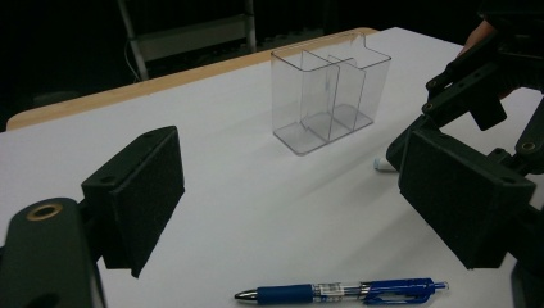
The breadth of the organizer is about 138mm.
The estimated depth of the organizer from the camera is 291mm.
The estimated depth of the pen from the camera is 196mm.
